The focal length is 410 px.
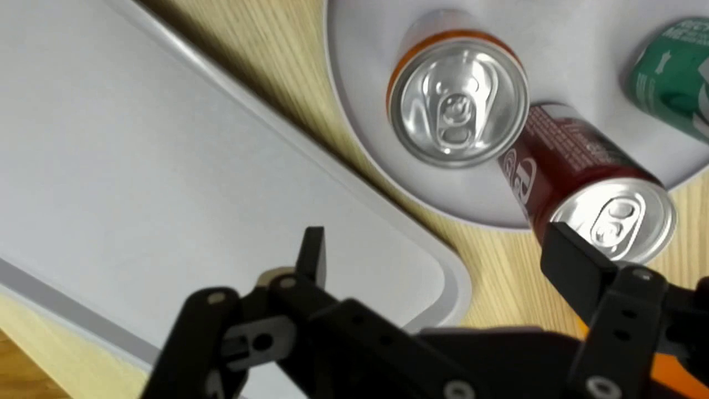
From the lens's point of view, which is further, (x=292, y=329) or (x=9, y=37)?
(x=9, y=37)

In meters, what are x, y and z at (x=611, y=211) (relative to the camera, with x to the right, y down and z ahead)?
(0.109, 0.005, 0.174)

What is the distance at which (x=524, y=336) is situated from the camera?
0.097 meters

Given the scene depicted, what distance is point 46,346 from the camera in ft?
1.375

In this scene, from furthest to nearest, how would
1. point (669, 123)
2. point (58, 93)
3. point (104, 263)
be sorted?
1. point (104, 263)
2. point (58, 93)
3. point (669, 123)

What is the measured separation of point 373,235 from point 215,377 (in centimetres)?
23.2

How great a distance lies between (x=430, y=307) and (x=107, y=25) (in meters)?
0.311

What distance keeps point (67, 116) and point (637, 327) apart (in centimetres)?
35.1

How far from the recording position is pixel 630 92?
246 millimetres

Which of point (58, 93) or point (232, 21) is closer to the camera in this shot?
point (232, 21)

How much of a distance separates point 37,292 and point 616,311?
0.434m

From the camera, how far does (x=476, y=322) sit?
1.144 ft

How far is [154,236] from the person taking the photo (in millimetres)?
337

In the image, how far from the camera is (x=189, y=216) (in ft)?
1.064

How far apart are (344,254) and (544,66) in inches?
7.61

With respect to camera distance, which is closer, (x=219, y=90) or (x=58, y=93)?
(x=219, y=90)

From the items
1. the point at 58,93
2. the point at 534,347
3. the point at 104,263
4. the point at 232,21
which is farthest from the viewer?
the point at 104,263

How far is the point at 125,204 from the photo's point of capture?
1.065 feet

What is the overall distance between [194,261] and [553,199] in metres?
0.283

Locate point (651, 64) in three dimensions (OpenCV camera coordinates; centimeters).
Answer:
(16.4, -7.5, 22.7)

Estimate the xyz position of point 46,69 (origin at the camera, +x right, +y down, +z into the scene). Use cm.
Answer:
(-21.3, -8.9, 27.8)

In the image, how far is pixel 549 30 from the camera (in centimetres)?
23.5

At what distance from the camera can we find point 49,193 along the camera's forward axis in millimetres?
327
